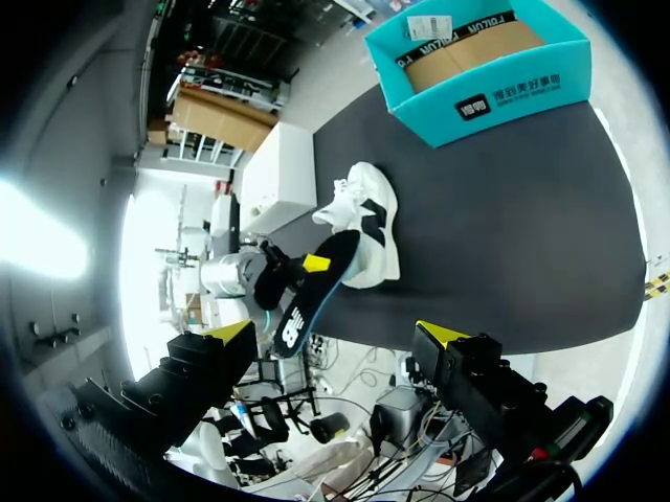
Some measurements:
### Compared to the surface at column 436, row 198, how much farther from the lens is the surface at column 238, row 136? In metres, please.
2.75 metres behind.

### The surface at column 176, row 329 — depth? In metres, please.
1.24 metres, roughly.

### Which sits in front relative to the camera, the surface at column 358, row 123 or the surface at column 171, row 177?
The surface at column 358, row 123 sits closer.

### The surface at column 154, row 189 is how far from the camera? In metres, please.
That's 3.51 metres.

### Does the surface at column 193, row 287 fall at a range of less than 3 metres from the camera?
no

